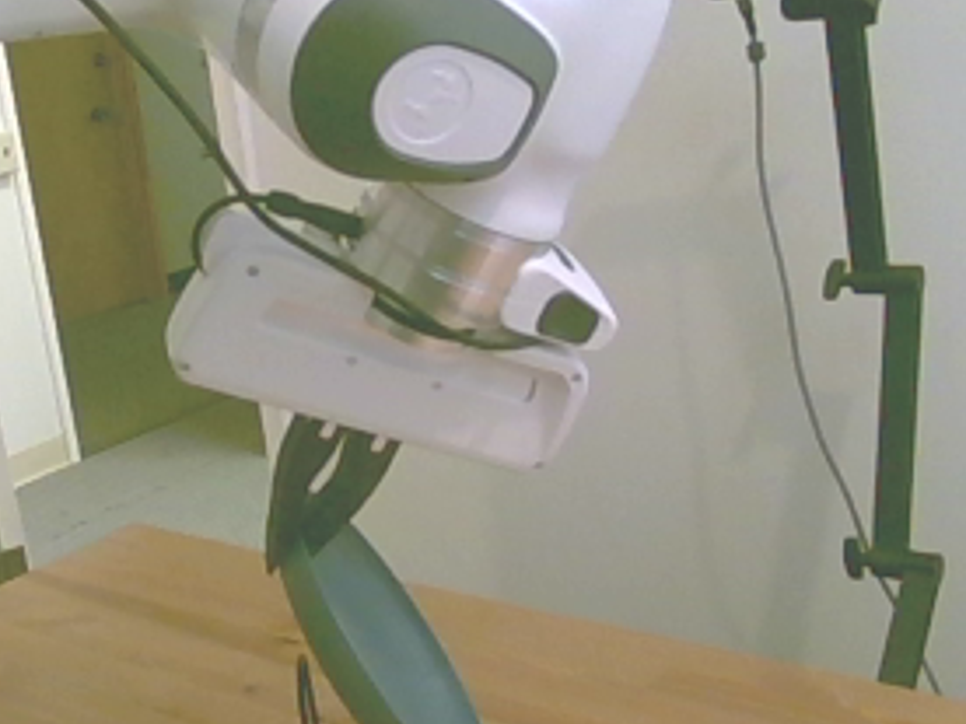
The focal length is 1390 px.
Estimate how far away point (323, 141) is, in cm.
50.9
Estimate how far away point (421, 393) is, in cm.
64.8
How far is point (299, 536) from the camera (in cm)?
68.9
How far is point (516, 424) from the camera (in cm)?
66.7
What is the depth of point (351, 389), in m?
0.640
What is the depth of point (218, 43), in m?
0.551
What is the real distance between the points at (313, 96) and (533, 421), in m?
0.234
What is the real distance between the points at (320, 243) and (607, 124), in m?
0.134
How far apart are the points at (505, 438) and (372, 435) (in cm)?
6.5
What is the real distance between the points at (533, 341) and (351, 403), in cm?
8.8
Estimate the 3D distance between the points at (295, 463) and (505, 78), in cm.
23.5
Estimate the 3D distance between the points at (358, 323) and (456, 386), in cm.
6.0
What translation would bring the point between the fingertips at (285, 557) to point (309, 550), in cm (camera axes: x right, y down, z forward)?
1.3, -0.5, -1.3
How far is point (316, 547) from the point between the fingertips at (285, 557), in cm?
2.3
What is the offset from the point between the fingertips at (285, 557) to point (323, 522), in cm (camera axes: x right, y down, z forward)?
2.0, -2.0, -2.1
